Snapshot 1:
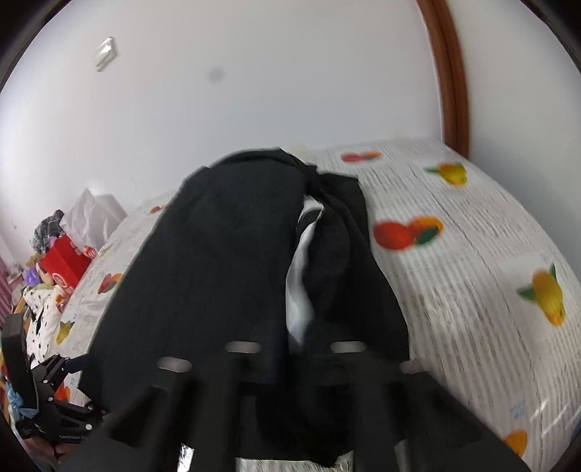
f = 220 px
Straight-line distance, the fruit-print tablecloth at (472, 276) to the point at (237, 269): 21 centimetres.
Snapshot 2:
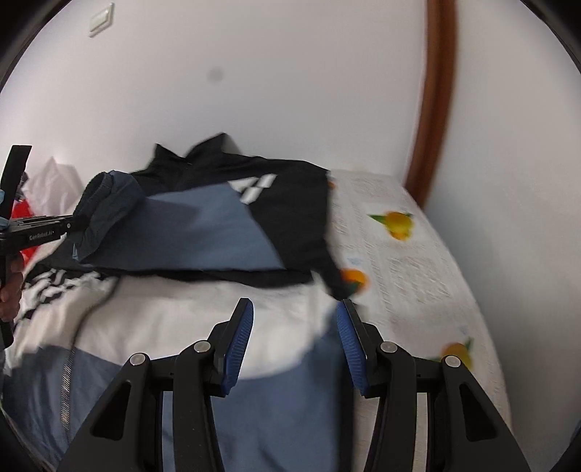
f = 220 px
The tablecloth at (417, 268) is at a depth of 27 centimetres.
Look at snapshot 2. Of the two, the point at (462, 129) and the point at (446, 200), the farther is the point at (446, 200).
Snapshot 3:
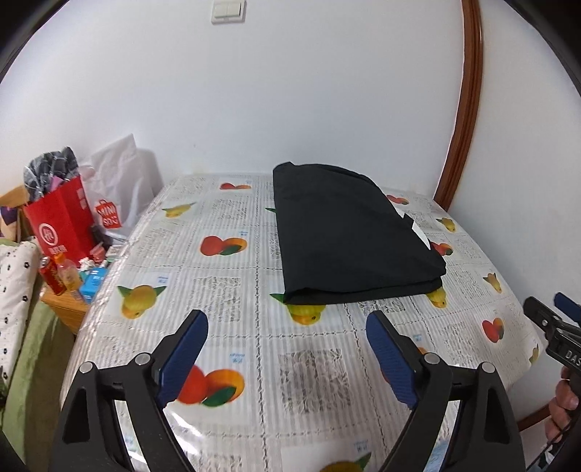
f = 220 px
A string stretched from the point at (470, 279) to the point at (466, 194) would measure 40 centimetres.
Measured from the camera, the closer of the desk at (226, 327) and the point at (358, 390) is the point at (358, 390).
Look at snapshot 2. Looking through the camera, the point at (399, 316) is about 22 centimetres away.
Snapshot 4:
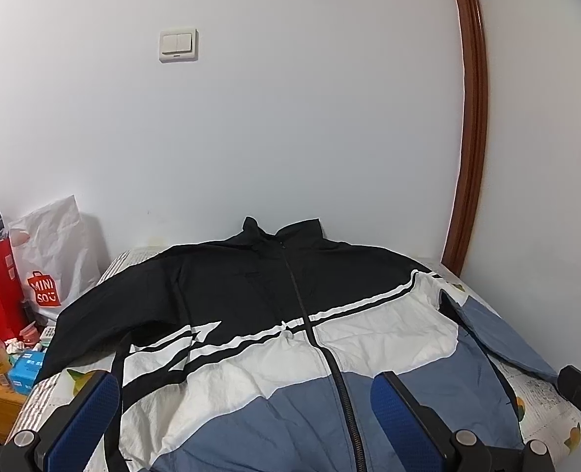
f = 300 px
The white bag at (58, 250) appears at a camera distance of 54 centimetres.
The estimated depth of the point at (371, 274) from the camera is 66 centimetres.
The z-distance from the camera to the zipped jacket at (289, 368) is 34 centimetres.
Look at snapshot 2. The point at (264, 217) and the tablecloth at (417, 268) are 23 centimetres apart.
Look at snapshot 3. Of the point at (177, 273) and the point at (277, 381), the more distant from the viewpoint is the point at (177, 273).
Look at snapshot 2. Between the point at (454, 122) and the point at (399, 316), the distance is 44 centimetres.
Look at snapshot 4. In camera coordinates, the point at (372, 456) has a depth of 23 centimetres.
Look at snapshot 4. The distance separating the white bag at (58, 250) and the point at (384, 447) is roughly 72 centimetres.
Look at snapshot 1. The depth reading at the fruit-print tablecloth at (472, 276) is 15 centimetres.
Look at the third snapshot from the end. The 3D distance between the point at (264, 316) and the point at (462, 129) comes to 51 centimetres.
